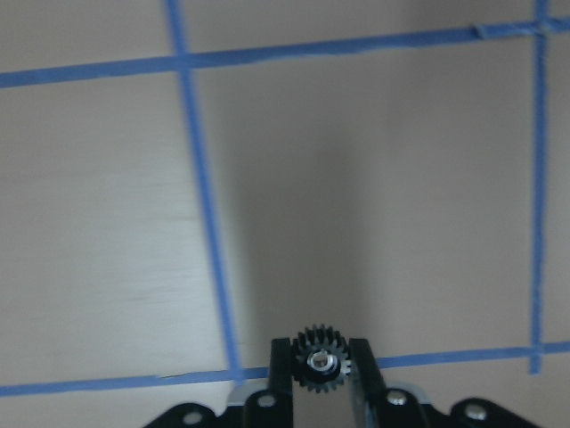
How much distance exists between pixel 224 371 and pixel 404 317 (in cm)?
15.1

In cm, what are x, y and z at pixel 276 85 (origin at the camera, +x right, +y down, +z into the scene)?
(-0.8, -9.1, 28.8)

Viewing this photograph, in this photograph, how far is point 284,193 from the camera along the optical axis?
304mm

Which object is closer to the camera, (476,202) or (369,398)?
(369,398)

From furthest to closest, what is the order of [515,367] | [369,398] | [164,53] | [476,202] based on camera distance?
[515,367]
[476,202]
[164,53]
[369,398]

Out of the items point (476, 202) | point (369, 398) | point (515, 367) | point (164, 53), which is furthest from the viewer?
point (515, 367)

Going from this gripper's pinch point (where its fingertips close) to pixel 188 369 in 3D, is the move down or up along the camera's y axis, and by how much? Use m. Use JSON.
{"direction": "down", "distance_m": 0.067}

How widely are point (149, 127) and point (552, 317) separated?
342 millimetres

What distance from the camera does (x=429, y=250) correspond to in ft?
1.031

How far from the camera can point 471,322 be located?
1.073 feet

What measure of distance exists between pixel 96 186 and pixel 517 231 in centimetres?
31.5

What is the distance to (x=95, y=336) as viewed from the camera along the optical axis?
328 millimetres

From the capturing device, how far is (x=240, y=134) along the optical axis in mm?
295

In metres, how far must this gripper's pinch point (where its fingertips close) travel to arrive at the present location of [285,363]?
0.030

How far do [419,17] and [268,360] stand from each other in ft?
0.910

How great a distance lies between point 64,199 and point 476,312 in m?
0.327

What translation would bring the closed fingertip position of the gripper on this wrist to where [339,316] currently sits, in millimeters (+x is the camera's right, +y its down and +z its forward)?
(29, 22, 165)

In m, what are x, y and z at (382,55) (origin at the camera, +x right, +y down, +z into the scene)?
(0.065, -0.110, 0.284)

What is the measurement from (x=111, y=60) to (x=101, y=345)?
0.713ft

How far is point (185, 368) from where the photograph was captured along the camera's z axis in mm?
335

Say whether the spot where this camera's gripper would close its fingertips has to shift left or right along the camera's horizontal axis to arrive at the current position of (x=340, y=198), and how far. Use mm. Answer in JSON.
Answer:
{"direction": "right", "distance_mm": 27}

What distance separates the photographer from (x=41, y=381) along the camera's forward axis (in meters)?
0.337

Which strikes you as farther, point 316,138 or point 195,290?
point 195,290

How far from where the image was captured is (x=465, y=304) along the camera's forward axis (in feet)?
1.062

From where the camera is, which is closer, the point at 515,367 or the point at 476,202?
the point at 476,202

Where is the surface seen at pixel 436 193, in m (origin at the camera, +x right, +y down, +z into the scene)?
(0.110, -0.017, 0.305)

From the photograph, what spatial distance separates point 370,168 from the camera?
30.1cm
